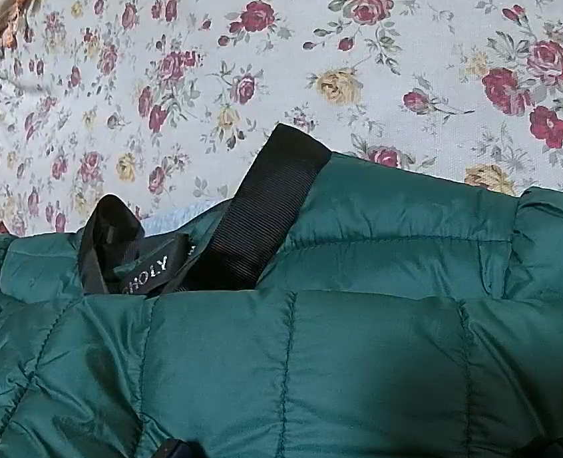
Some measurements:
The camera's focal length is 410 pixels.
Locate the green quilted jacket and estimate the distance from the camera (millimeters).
(372,387), 92 millimetres
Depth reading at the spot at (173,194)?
Approximately 284 millimetres
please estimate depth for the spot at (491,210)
Approximately 136 millimetres
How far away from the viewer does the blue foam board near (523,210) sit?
Not in this picture
